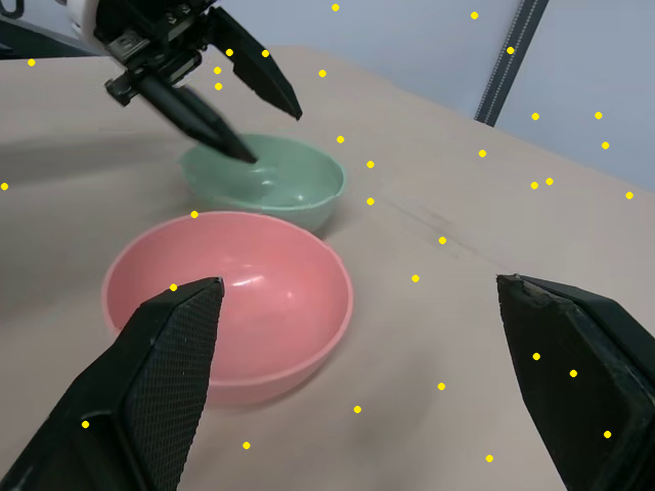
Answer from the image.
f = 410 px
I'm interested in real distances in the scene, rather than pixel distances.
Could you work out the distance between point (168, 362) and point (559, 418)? 2.8 inches
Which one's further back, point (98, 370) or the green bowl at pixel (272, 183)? The green bowl at pixel (272, 183)
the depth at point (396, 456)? 8.5 inches
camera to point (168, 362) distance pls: 2.7 inches
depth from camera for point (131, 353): 2.5 inches
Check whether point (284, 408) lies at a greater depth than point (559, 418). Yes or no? Yes
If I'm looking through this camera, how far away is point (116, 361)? 2.5 inches
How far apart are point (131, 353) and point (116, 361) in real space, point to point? 0.1 inches
